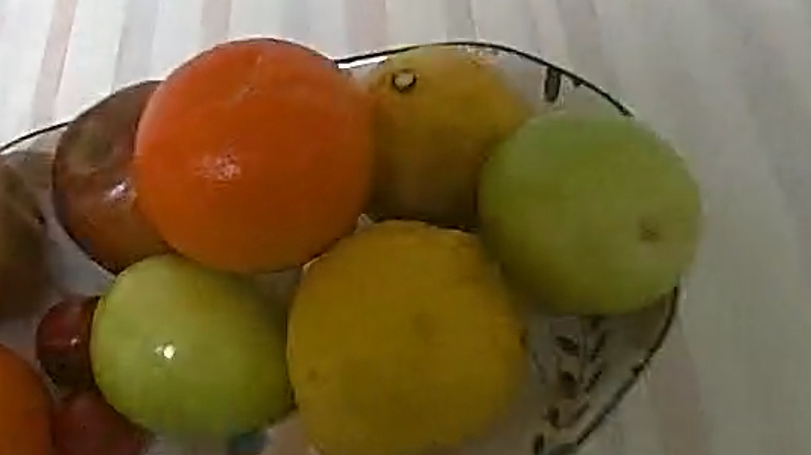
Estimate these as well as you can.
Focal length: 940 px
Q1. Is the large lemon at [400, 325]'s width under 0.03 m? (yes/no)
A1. no

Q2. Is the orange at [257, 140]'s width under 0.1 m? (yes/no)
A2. yes

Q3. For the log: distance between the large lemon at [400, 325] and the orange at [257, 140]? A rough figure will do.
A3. 0.06 m

